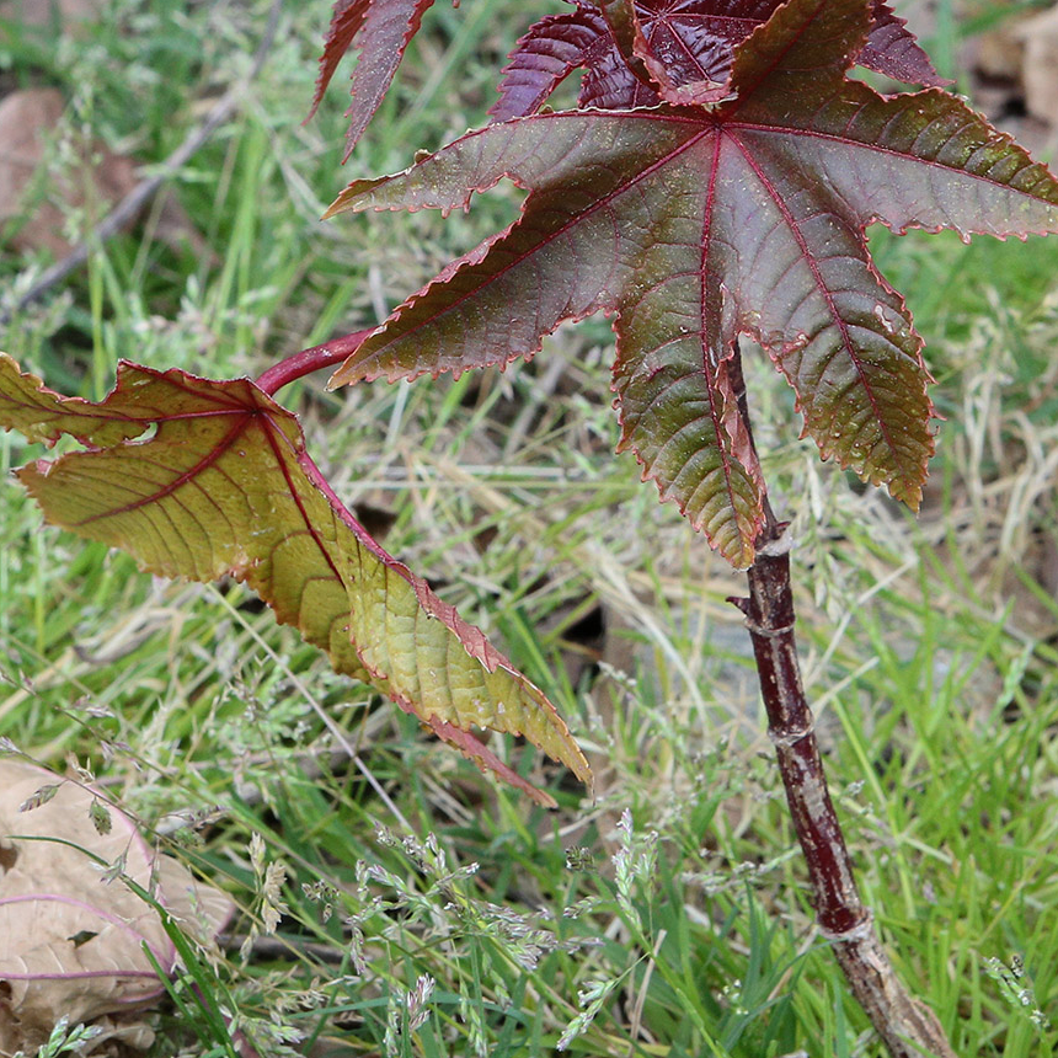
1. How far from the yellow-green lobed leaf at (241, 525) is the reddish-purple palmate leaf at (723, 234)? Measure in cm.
About 13.8cm
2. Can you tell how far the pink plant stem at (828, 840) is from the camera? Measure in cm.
About 57.4cm
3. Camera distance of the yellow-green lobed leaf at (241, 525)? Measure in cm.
About 53.2cm
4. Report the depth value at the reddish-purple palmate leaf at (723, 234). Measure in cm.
About 50.6cm
